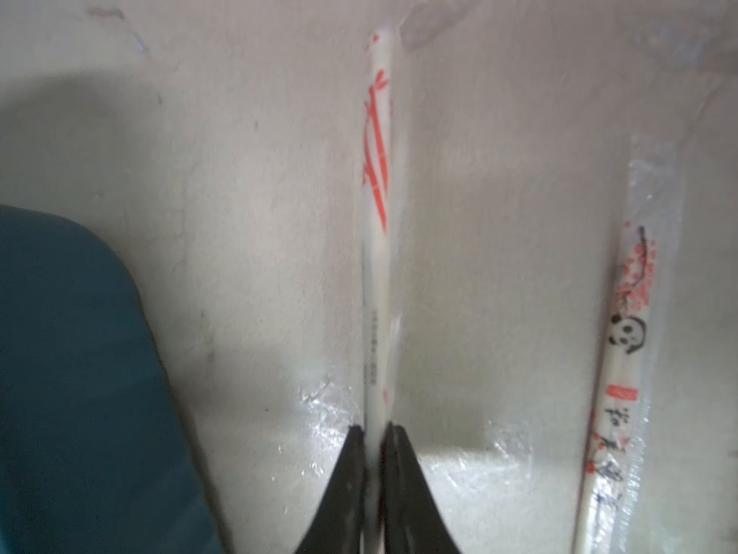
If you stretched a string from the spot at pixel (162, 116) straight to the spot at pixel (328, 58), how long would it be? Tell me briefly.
roughly 71 mm

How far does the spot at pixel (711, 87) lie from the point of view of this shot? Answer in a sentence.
It's 96 mm away.

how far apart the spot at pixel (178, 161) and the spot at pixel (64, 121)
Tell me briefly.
roughly 56 mm

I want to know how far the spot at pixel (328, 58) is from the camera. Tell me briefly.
Somewhere near 115 mm.

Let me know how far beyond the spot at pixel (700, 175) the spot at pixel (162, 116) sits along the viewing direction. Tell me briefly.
29 mm farther.

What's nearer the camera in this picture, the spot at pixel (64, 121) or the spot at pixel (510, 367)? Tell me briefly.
The spot at pixel (510, 367).

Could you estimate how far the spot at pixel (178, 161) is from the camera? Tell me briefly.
Close to 126 mm.

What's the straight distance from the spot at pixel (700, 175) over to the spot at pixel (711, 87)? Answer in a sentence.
My estimate is 26 mm.

